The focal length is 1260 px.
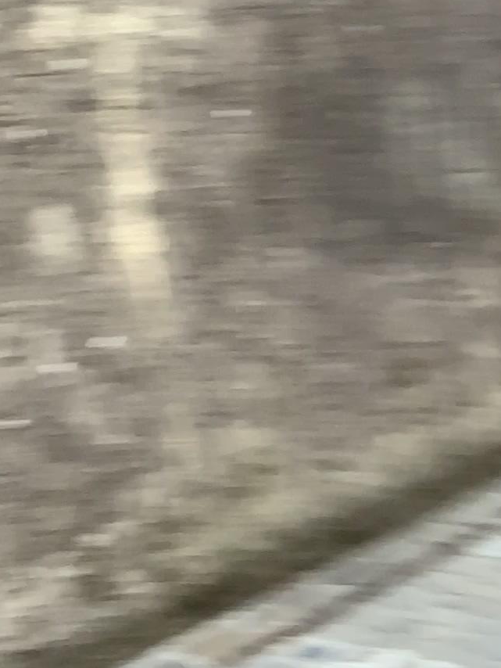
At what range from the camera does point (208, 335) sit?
3.32 metres

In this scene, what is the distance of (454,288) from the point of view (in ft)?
14.0

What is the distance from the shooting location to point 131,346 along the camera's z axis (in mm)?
3108

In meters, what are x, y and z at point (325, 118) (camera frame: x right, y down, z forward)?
(0.22, -0.64, 3.71)

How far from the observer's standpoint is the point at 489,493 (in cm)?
422

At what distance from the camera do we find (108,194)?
3041mm

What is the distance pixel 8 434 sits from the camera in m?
2.82

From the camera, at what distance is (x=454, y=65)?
4267 mm

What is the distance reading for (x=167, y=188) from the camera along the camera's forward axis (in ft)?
10.5

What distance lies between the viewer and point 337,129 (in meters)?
3.75
